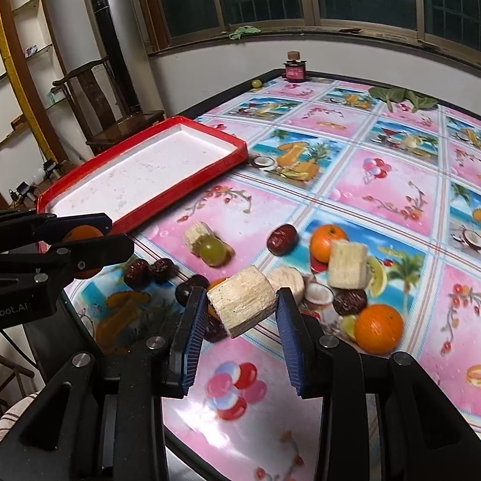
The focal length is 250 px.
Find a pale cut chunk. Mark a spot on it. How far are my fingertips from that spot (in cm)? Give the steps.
Where the fingertips would meet: pixel (242, 299), depth: about 12.9 cm
Pale cut chunk: pixel (245, 298), depth: about 10.9 cm
Ahead = object depth - fingertip depth = 10.9 - 12.9 = -2.0 cm
Right of the fingertips: about 0.1 cm
Down from the fingertips: about -0.6 cm
Straight-line distance = sqrt(ahead^2 + right^2 + down^2) = sqrt((-2.0)^2 + 0.1^2 + (-0.6)^2) = 2.1 cm
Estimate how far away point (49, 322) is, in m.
0.201
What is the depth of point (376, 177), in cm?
28.0
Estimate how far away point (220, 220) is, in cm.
27.2
